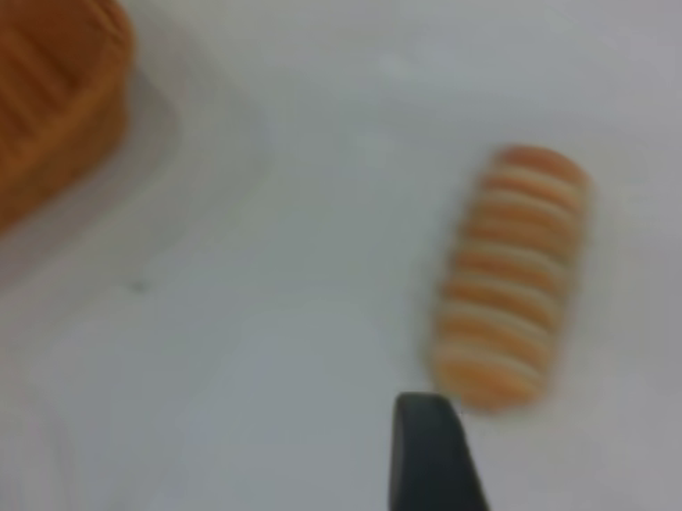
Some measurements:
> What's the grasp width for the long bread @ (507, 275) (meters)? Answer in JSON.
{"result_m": 0.062}
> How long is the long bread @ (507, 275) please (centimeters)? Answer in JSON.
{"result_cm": 13.9}
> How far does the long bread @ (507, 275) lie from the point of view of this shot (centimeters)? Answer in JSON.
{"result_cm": 40.6}
